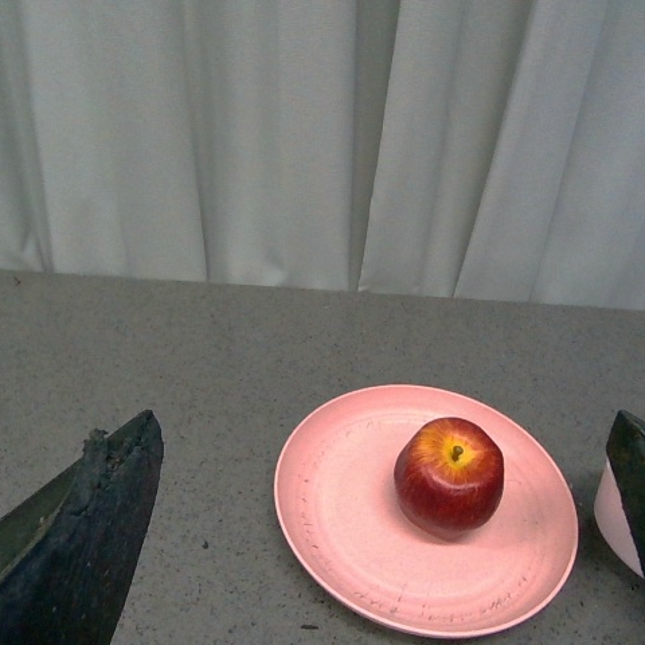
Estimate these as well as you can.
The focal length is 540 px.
<question>Is the tool tip left of the apple? (Y/N)</question>
<answer>Y.</answer>
<question>How far forward is the apple, measured from the fingertips along where the gripper points in inches?</question>
<answer>7.5in.</answer>
<question>what's the forward distance to the plate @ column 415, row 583 from the fingertips along the gripper's axis
(in inches)</question>
<answer>6.0in.</answer>
